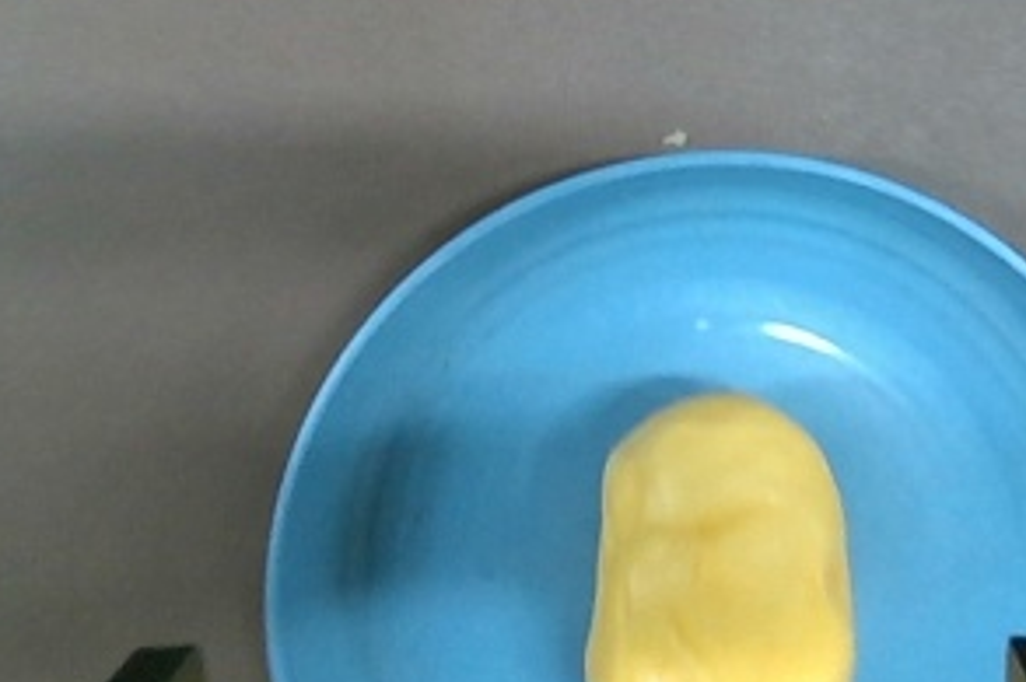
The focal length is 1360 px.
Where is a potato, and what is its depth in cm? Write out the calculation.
Pixel: (723, 624)
Opposite edges: (593, 624), (852, 624)
Span in the image = 852 - 593 = 259 px
Real span: about 5.0 cm
Depth = focal length * real span / span in the image = 1360 * 5.0 / 259 = 26.3 cm
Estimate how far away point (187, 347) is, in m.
0.31
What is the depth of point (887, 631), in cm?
30.5
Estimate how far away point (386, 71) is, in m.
0.31
